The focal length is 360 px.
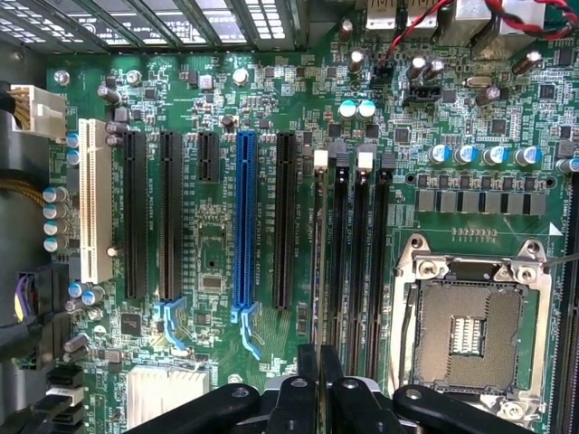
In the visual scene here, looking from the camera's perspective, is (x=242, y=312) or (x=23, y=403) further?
(x=23, y=403)

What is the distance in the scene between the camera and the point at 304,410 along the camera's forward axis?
84mm

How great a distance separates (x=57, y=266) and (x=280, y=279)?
12.7 centimetres

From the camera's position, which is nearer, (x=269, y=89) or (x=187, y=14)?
(x=187, y=14)

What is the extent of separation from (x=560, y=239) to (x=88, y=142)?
24.4cm

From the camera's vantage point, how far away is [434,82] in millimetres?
175

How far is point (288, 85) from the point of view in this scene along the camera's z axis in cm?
18.4

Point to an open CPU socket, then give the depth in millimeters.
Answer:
(470,326), 182 millimeters

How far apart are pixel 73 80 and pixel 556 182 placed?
25.8 centimetres

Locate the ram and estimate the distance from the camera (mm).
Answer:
(318,262), 187 mm

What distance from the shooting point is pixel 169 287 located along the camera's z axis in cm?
18.9

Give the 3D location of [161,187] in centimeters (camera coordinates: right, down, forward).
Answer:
(-6.7, -1.8, 18.8)

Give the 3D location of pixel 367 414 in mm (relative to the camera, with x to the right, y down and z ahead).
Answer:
(18, 45, 82)

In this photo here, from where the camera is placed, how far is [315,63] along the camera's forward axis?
18.1cm

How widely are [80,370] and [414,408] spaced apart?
20.0 centimetres

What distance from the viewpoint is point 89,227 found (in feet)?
0.612

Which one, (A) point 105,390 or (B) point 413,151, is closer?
(B) point 413,151

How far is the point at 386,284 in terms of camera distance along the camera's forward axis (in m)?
0.185

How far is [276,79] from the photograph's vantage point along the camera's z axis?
0.604 feet
